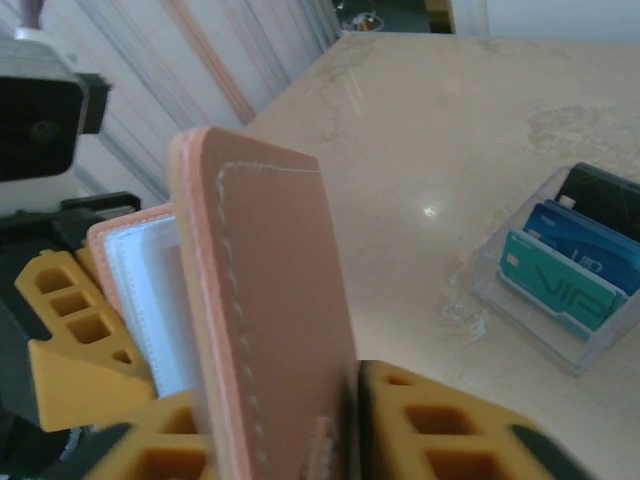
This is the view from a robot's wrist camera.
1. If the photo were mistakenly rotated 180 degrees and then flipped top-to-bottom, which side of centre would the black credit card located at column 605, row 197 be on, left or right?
left
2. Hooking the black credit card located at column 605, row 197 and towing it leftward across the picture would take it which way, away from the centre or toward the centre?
toward the centre
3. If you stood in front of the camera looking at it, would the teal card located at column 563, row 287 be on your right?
no
